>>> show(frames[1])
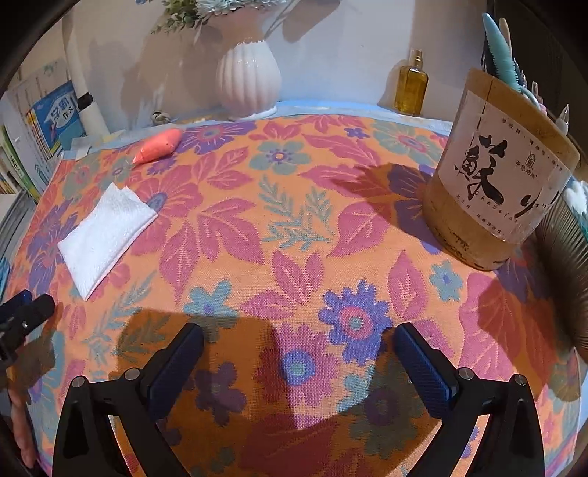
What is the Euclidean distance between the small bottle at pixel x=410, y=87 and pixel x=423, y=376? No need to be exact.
About 425 millimetres apart.

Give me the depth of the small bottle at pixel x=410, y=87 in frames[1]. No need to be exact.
Roughly 267 millimetres.

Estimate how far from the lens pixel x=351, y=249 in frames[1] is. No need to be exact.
Looks like 139 millimetres.

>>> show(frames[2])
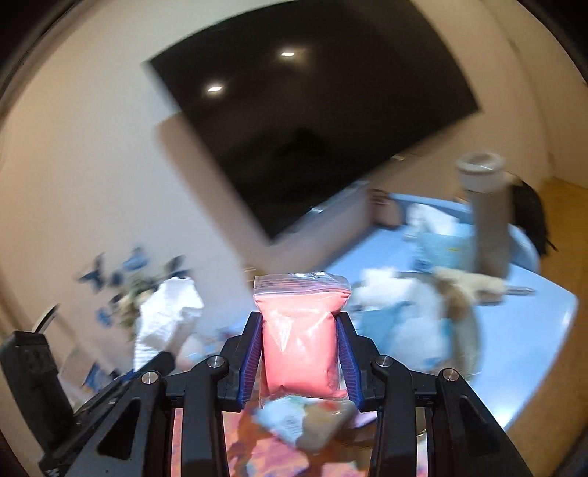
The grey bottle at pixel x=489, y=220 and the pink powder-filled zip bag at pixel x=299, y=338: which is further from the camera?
The grey bottle, by depth.

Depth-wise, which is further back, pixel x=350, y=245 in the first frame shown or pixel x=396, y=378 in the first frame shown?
My answer is pixel x=350, y=245 in the first frame shown.

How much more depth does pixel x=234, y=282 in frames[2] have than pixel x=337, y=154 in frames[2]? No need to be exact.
I'd say 133 millimetres.

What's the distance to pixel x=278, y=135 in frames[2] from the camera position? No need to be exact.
Roughly 421 millimetres.

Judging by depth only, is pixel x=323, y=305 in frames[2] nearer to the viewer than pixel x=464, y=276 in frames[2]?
Yep

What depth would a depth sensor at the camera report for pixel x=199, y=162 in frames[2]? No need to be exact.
That's 475 millimetres.

